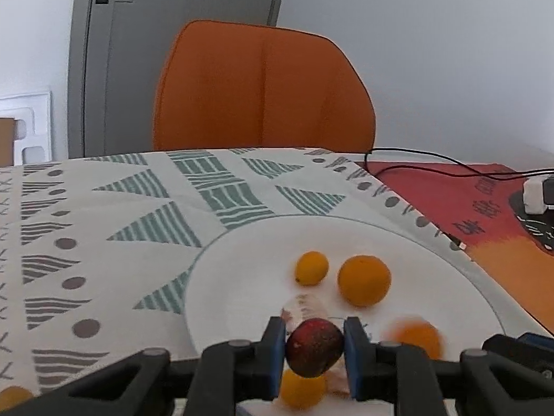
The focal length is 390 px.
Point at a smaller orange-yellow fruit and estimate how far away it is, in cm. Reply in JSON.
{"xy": [311, 267], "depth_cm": 28.3}
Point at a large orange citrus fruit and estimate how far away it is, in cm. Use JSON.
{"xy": [364, 280], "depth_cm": 26.4}
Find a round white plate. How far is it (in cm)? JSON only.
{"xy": [226, 272], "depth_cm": 24.7}
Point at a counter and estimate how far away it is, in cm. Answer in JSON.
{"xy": [6, 251], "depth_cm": 23.6}
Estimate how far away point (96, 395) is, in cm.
7.4
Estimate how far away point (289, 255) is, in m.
0.290
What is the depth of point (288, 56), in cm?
75.7
